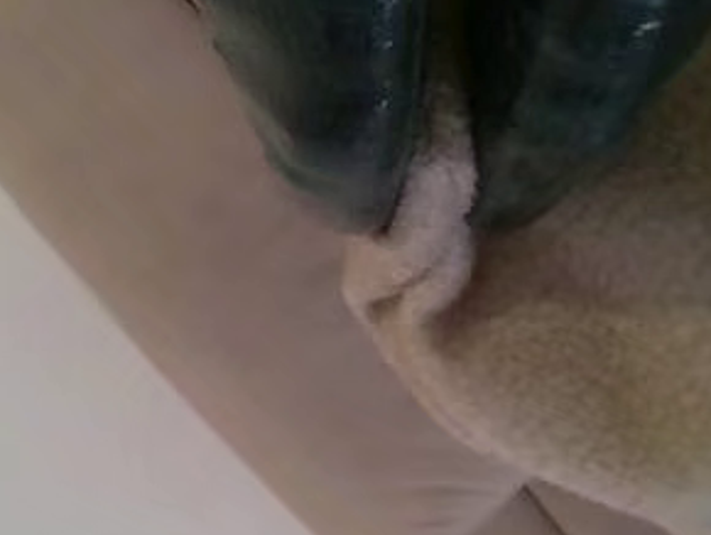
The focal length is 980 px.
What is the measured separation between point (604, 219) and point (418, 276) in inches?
0.81

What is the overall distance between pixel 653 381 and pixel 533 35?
0.143 feet

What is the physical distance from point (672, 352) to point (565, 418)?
0.041 ft

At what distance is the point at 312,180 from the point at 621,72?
0.081ft

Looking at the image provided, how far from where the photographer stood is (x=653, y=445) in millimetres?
99

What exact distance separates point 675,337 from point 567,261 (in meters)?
0.013

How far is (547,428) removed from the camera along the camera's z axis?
0.329 ft

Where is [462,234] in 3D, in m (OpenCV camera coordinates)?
(0.009, -0.003, 0.087)

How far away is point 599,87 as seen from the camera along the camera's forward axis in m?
0.069

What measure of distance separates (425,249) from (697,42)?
28 millimetres

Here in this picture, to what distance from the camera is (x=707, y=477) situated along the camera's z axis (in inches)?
3.85

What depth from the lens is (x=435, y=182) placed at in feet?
0.265

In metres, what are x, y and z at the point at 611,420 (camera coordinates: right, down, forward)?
(0.026, 0.015, 0.099)

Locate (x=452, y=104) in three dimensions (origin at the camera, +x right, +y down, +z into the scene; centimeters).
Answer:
(0.8, -1.3, 7.9)

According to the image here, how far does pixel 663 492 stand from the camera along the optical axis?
101mm

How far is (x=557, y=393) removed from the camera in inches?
3.91

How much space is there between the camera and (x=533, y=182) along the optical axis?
7.9 centimetres

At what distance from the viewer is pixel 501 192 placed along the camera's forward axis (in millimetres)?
81
